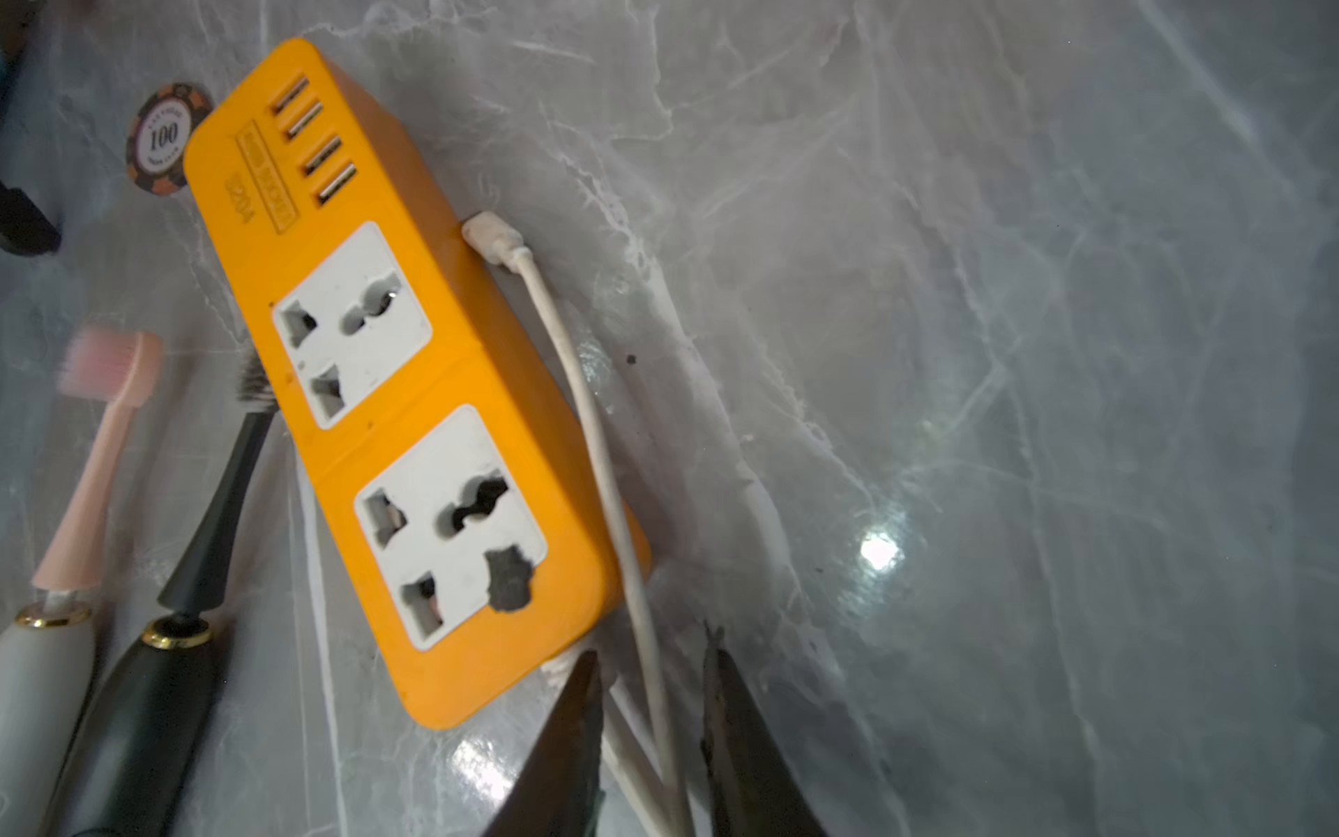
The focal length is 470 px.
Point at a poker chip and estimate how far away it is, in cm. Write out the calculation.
Pixel: (169, 117)
Opposite edges: (147, 190), (183, 83)
Apparent size = sqrt((183 - 147)**2 + (190 - 83)**2) = 113 px
True size ~ 4.0 cm
Depth = focal length * true size / apparent size = 470 * 4.0 / 113 = 16.6 cm
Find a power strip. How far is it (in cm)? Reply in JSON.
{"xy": [434, 428], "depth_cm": 9.7}
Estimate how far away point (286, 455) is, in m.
0.14
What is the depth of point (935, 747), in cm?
9.4
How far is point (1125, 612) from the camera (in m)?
0.09
